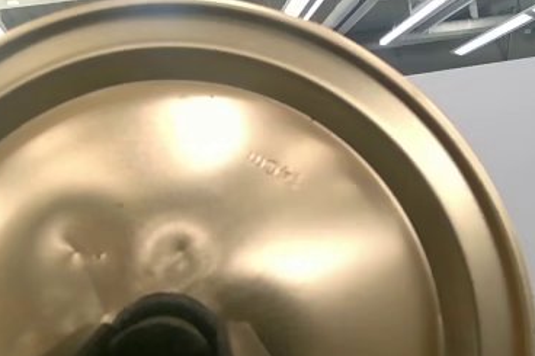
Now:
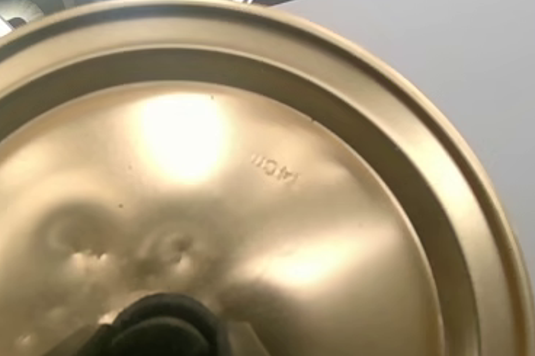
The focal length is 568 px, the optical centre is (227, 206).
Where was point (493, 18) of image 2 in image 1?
[507, 126]
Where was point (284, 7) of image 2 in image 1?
hidden
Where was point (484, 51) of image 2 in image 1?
[497, 156]
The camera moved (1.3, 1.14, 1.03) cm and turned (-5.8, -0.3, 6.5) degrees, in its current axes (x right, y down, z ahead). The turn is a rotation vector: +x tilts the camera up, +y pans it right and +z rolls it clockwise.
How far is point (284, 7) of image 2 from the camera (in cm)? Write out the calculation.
In image 1: hidden, so can't triangulate
Depth ≈ 46.5 cm
